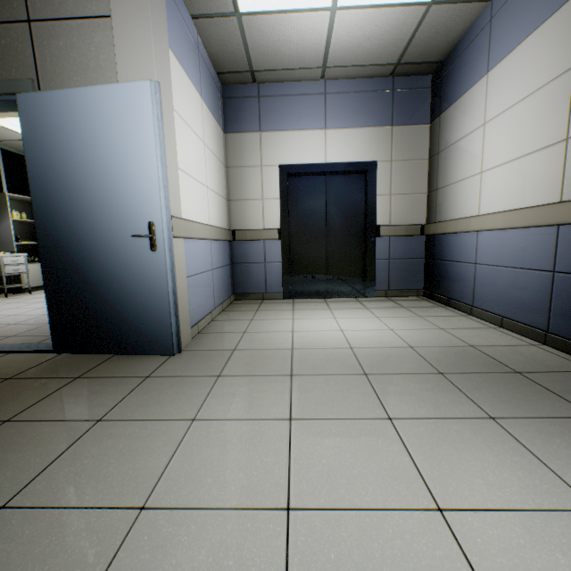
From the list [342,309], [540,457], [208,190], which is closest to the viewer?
[540,457]

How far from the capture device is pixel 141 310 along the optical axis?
225 cm

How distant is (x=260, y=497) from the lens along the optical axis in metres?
1.01

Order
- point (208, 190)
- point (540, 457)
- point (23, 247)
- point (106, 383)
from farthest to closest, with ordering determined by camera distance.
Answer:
1. point (23, 247)
2. point (208, 190)
3. point (106, 383)
4. point (540, 457)

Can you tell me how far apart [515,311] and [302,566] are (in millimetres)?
2901

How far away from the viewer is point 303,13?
3.01 m

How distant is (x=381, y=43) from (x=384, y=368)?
3.86 m

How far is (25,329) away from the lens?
130 inches

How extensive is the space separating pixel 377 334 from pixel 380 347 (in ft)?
1.22

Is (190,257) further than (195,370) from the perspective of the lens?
Yes

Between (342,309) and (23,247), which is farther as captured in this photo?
(23,247)

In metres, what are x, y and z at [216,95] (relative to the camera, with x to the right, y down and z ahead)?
(-0.96, -2.64, 3.97)

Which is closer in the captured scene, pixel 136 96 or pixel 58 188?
pixel 136 96

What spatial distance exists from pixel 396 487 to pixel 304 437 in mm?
423

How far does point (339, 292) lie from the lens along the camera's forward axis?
479 cm

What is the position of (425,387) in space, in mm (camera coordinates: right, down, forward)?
(847, 620, 1732)

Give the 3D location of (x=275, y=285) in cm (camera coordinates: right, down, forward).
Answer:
(-17, 1, 470)

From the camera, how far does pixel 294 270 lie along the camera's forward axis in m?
4.76

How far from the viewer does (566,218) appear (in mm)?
2105

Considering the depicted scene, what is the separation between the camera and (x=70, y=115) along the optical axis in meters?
2.10

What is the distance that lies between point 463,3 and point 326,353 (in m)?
3.82

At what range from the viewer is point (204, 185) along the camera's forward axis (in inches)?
132

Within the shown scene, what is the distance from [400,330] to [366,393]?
1.38m
